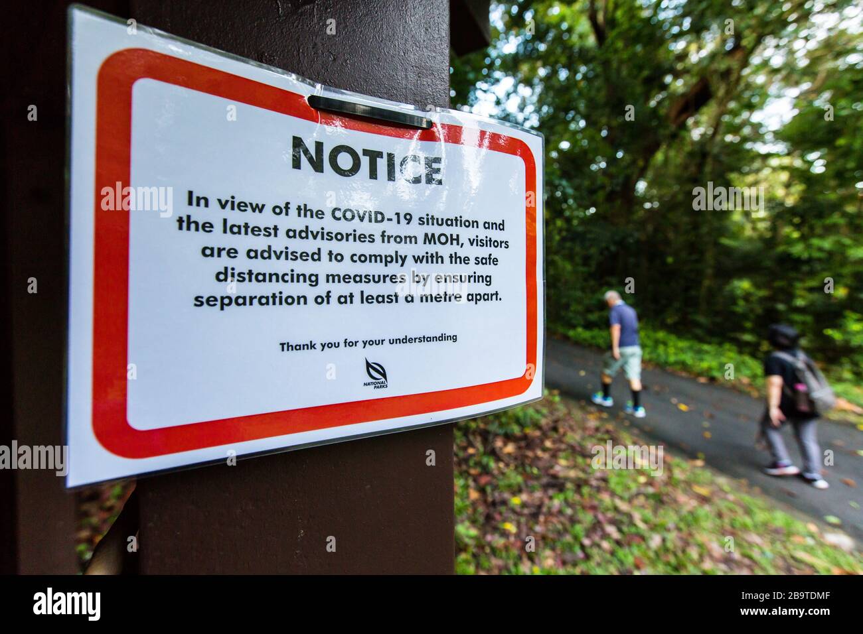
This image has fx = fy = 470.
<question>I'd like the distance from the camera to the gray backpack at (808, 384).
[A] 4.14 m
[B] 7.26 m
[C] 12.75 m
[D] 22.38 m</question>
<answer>[A]</answer>
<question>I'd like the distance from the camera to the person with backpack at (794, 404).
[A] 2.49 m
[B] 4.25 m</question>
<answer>[B]</answer>
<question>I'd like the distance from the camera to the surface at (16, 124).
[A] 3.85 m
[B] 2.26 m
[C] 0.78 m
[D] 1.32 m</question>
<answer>[B]</answer>
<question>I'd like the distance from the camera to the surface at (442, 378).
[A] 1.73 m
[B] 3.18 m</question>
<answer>[A]</answer>
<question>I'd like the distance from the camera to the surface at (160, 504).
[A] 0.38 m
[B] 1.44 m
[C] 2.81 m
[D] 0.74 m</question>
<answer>[B]</answer>
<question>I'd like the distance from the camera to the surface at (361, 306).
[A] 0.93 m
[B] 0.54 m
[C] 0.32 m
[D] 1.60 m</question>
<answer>[D]</answer>
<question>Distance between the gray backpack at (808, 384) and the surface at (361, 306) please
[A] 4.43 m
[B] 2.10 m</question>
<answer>[A]</answer>
